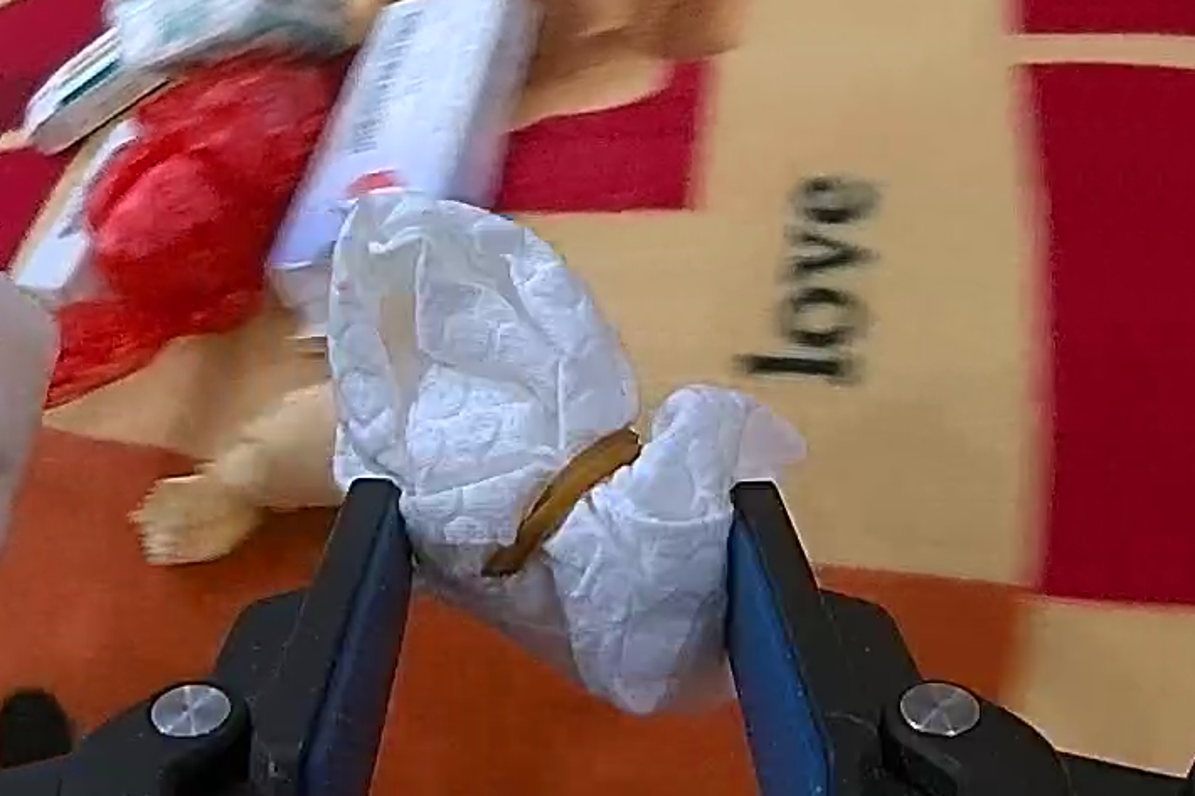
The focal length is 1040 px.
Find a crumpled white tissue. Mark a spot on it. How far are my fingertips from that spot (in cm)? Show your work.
Where the fingertips would meet: at (557, 539), depth ~ 12.9 cm
Crumpled white tissue: at (522, 403), depth ~ 12.1 cm
Forward = object depth - fingertip depth = 12.1 - 12.9 = -0.8 cm
Right of the fingertips ~ -0.4 cm
Down from the fingertips ~ -1.9 cm
Distance = sqrt(forward**2 + right**2 + down**2) = sqrt((-0.8)**2 + (-0.4)**2 + (-1.9)**2) = 2.1 cm
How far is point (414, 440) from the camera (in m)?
0.12
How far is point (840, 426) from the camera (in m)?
0.20
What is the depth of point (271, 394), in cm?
26.4
